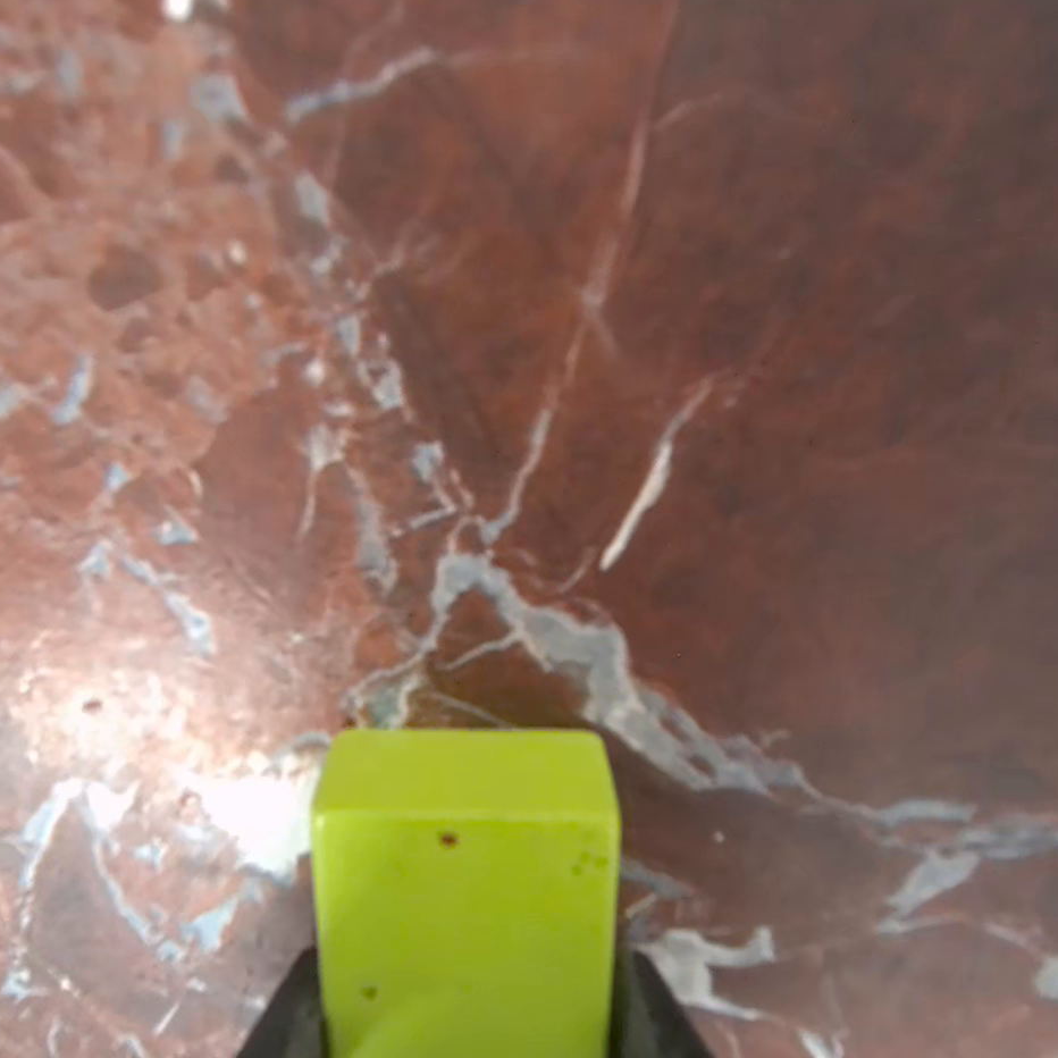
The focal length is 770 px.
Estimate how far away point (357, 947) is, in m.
0.078
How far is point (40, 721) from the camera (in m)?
0.088
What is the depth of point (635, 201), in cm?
7.2
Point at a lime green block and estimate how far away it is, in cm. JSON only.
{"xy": [463, 859], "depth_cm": 7.6}
